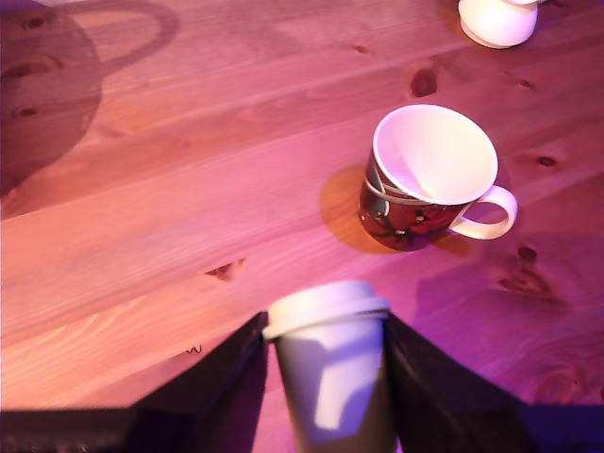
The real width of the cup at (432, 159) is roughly 86 millimeters.
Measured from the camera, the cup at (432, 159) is 326 millimeters away.
